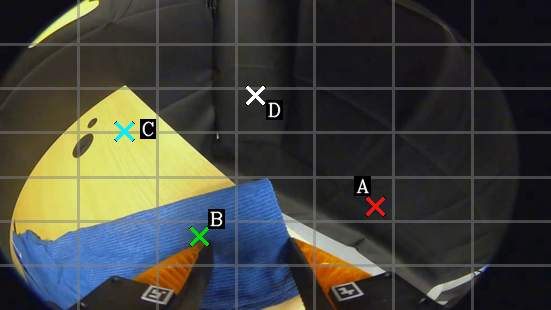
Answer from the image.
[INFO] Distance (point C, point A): 609 mm
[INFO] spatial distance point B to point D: 478 mm
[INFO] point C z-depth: 184 mm
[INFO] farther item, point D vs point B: point D
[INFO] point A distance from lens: 459 mm
